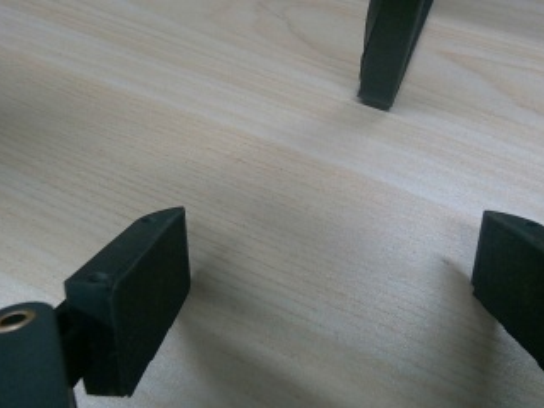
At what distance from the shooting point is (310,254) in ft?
0.45

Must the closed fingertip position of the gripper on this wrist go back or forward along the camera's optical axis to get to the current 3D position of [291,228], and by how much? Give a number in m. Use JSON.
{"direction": "forward", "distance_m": 0.029}

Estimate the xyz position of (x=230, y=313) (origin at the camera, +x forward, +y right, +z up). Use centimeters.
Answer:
(12.7, -1.4, -3.7)

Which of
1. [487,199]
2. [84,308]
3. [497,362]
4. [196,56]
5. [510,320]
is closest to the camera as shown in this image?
[84,308]

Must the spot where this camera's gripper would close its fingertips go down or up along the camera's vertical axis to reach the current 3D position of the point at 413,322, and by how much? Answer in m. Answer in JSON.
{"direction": "down", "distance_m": 0.032}

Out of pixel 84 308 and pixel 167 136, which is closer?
pixel 84 308

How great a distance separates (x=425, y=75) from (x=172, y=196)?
134mm

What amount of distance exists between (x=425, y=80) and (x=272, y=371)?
150 millimetres

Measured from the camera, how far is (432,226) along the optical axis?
0.14 meters

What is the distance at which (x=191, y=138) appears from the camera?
0.17 metres

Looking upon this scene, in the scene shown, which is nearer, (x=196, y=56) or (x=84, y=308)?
(x=84, y=308)

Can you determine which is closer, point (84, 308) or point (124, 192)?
point (84, 308)

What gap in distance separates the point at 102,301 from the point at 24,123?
5.86 inches

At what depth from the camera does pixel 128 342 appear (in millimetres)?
67

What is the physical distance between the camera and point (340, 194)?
14.8cm

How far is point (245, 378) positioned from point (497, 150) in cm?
13.9

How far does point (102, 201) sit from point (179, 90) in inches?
2.60

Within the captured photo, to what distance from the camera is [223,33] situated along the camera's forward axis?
0.20 metres

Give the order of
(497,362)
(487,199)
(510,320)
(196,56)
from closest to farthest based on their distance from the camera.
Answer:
(510,320), (497,362), (487,199), (196,56)

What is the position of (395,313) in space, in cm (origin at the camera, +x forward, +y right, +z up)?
(12.4, 4.3, -3.8)

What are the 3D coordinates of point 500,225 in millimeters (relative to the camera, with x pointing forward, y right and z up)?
(88, 57, -5)

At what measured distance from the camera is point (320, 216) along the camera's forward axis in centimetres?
14.3

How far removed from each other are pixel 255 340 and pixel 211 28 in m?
0.16

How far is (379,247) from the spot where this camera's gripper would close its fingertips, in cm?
3.5

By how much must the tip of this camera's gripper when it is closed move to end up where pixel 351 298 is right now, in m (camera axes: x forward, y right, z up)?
(0.016, 0.011, -0.024)

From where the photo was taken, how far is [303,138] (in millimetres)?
162

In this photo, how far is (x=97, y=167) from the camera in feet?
0.53
